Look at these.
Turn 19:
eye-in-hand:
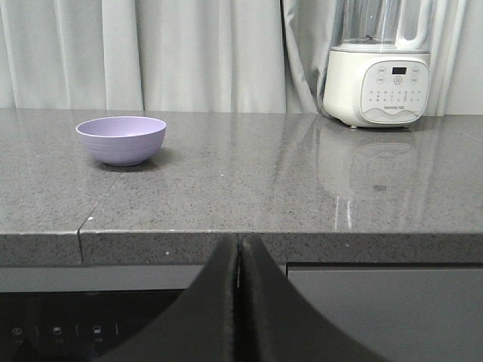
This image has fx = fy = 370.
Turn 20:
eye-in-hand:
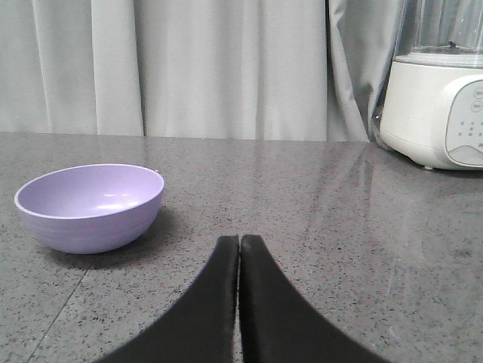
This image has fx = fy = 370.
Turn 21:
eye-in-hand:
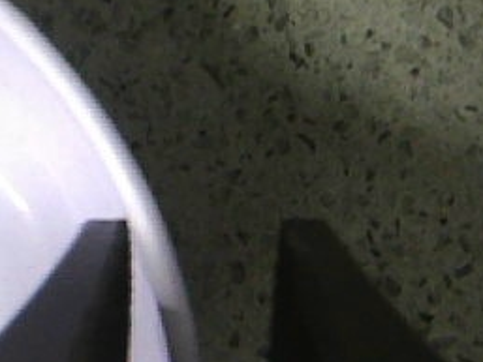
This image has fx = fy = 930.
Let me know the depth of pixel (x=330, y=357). Roughly 0.089 meters.
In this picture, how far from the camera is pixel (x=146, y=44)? Roughly 0.162 meters from the viewpoint.
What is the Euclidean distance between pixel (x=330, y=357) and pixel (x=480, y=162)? I'd say 0.083 meters.
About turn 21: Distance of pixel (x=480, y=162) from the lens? I'd say 0.163 meters.
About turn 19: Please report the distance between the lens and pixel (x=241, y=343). Approximately 0.091 meters.
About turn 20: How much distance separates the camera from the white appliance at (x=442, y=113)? About 0.560 meters.
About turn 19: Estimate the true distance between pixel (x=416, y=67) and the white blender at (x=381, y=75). That's roughly 0.075 meters.
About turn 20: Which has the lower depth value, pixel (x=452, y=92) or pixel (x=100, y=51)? The closer one is pixel (x=452, y=92).
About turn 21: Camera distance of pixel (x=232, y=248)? 0.167 meters, roughly.
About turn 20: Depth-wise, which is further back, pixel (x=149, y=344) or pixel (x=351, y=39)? Pixel (x=351, y=39) is the more distant one.
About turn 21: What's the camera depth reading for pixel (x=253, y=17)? It's 0.162 meters away.
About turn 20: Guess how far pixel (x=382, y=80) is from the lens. It's roughly 0.748 meters from the lens.
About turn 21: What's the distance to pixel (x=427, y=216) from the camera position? Close to 0.164 meters.
